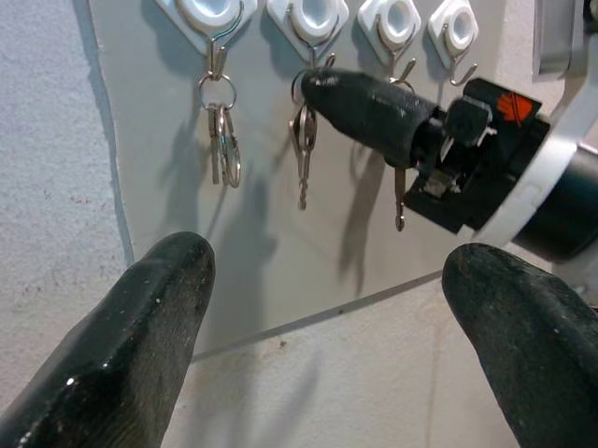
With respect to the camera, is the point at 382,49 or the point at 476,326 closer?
the point at 476,326

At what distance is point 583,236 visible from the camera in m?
0.135

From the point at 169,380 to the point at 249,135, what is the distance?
0.161 metres

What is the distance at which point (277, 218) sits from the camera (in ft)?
0.776

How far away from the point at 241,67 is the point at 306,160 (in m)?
0.066

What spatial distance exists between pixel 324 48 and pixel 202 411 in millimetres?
242

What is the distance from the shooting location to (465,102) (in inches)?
5.22

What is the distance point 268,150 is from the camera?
222 millimetres

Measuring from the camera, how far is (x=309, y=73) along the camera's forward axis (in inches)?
7.28

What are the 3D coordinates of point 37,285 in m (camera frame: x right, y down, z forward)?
(-0.128, 0.030, 0.182)

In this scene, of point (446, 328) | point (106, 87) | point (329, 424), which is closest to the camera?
point (106, 87)

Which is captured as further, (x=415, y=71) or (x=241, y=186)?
(x=415, y=71)

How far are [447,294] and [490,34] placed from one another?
0.275m

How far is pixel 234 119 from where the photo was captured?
20.7 cm

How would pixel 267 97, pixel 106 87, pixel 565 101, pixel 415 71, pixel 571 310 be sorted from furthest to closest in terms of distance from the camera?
1. pixel 415 71
2. pixel 267 97
3. pixel 106 87
4. pixel 565 101
5. pixel 571 310

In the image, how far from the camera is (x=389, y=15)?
0.232 meters

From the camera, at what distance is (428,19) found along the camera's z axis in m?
0.256

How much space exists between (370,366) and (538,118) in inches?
9.91

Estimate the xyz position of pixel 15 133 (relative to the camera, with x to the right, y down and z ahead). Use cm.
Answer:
(-12.4, -3.9, 16.3)

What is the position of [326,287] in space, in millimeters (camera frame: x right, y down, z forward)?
(18, 46, 274)

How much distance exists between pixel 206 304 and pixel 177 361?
20 millimetres

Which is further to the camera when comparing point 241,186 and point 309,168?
point 309,168

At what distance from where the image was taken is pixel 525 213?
13.7 centimetres
